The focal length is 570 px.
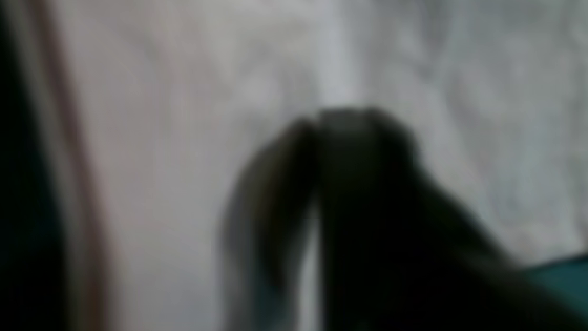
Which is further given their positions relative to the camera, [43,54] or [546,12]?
[546,12]

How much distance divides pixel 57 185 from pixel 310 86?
5.0cm

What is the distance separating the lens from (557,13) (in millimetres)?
152

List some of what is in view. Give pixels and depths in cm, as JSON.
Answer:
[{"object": "T-shirt", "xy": [446, 4], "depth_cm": 13.2}]

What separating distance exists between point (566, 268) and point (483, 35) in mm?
70

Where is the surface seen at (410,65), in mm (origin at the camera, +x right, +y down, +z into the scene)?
(25, -22, 127)

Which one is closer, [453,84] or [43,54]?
[43,54]

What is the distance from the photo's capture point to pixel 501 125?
13.7 cm

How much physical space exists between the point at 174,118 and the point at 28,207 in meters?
0.026

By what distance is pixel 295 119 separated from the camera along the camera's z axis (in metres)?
0.106

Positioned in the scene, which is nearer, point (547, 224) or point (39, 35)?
point (39, 35)

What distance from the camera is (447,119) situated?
0.419ft

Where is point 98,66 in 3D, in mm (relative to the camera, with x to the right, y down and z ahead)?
(-31, -15, 90)

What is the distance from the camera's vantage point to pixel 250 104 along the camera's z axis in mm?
102

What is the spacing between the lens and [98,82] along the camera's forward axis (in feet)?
0.293

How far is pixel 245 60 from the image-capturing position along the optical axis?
10.4cm

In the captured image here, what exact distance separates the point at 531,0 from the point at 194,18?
0.306 ft

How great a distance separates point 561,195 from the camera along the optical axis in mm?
152
